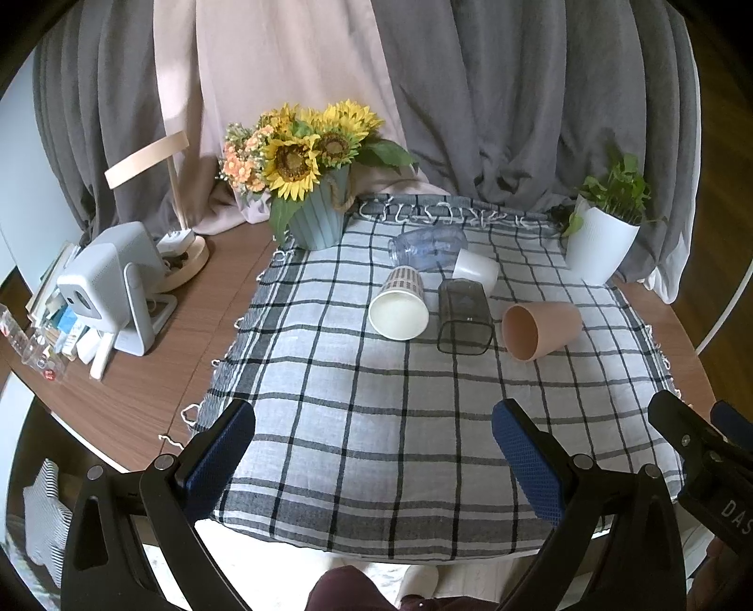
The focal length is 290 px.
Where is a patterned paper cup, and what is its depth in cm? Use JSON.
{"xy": [399, 303], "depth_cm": 34.8}
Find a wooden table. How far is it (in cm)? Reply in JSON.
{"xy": [155, 375], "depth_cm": 34.7}
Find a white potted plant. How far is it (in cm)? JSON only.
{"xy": [599, 238], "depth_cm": 38.3}
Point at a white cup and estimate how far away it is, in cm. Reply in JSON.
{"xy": [476, 272], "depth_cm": 38.8}
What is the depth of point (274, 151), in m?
0.33
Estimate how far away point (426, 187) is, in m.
0.60
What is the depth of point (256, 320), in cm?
41.1
